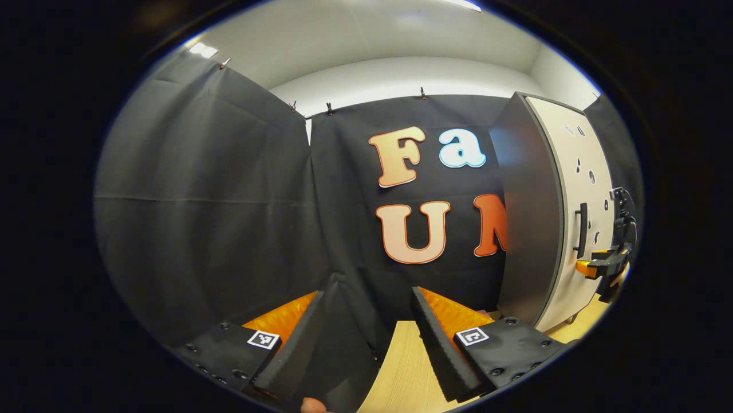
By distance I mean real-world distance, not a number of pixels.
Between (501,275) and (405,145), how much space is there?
0.859 m

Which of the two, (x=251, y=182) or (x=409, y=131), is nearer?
(x=251, y=182)

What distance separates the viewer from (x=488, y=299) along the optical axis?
2.133 feet

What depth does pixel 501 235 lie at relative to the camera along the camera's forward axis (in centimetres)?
64.5

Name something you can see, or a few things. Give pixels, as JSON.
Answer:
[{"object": "wooden table", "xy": [401, 367]}]

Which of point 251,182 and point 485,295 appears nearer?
point 251,182

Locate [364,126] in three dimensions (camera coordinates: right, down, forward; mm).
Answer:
(-7, -510, 907)

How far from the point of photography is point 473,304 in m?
0.679

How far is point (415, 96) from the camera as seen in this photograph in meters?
0.835

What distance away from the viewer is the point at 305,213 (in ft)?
2.583

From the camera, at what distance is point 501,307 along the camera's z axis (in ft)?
1.604

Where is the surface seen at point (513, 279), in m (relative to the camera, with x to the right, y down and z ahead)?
(0.535, 0.288, 0.455)

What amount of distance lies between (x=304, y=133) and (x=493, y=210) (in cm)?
106.4

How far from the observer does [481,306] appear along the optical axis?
0.662 metres

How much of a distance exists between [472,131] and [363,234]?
2.689 ft

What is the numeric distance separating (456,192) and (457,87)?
2.974ft

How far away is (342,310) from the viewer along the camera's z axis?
774mm

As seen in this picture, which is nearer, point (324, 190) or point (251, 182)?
point (251, 182)
